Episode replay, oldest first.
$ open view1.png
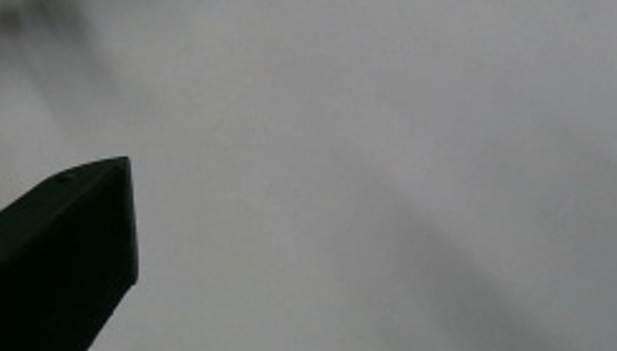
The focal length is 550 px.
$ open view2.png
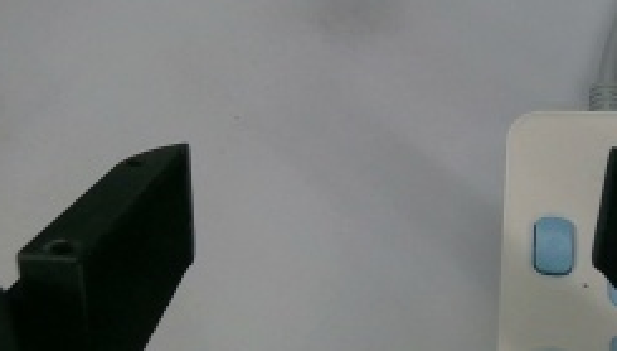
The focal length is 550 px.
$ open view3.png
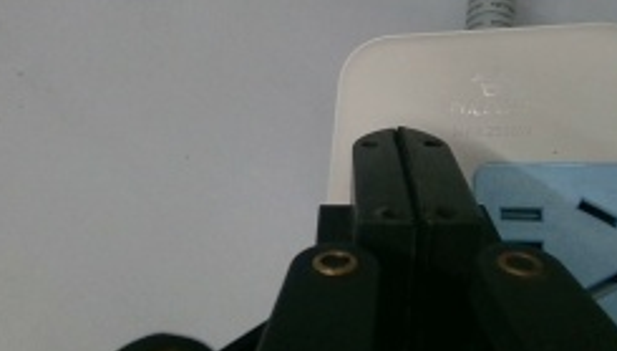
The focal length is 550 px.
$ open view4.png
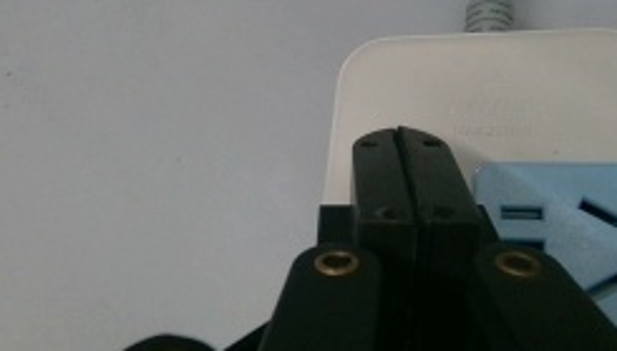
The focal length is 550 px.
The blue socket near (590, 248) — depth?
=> ~9.7 cm.
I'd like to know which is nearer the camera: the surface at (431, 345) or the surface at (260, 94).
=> The surface at (431, 345).
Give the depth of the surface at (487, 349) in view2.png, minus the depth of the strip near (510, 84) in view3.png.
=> 7.7 cm.
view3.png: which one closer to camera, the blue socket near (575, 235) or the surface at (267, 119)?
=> The blue socket near (575, 235).
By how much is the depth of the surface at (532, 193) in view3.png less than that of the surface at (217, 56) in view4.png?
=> 6.8 cm.
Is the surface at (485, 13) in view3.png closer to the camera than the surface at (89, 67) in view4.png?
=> Yes.
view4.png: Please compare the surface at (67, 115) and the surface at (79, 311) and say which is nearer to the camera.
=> The surface at (79, 311).
